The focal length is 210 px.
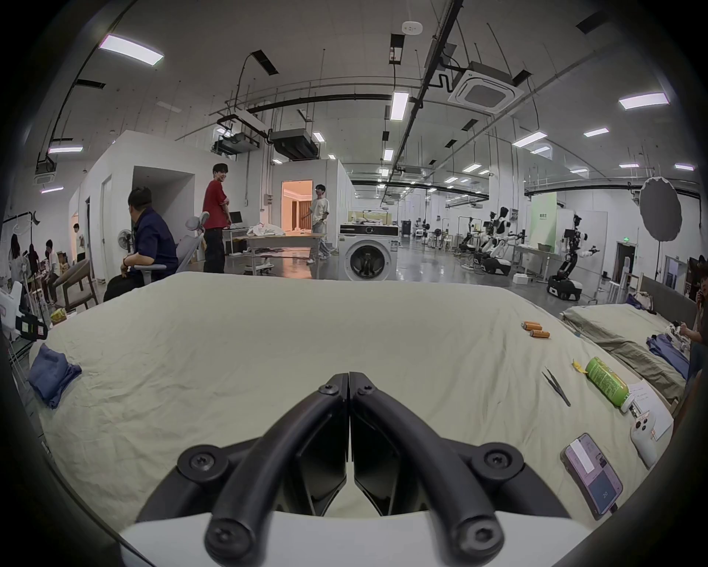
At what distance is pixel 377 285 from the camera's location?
96.7cm

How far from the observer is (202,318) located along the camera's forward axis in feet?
1.80

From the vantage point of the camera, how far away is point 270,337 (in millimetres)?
492

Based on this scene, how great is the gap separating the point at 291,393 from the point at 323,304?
41.6 cm

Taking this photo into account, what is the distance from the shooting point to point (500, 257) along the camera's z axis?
4.24 meters

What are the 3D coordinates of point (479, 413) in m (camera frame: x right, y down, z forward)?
(0.206, 0.212, 0.262)

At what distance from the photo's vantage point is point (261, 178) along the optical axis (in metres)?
5.81

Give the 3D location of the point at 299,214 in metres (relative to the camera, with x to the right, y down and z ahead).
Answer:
(-1.979, -2.531, 7.190)

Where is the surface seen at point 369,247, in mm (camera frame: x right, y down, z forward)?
(157, -372, 2089)

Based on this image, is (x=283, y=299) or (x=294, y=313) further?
(x=283, y=299)

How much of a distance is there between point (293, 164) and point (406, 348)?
298.36 inches

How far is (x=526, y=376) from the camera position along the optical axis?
32.1 centimetres

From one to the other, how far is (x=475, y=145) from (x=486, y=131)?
5.441 ft

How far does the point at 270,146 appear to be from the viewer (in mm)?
5770

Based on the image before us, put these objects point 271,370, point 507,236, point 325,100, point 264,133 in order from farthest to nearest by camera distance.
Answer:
point 264,133, point 507,236, point 325,100, point 271,370

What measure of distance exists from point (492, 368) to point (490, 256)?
4753 millimetres

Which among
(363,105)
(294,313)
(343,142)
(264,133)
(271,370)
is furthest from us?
(343,142)

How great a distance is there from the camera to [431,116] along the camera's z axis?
5.63 meters

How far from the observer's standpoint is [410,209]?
24.643 ft

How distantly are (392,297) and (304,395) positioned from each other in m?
0.56

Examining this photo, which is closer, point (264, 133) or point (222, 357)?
point (222, 357)

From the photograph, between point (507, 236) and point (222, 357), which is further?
point (507, 236)

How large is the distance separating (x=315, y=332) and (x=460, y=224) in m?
8.18
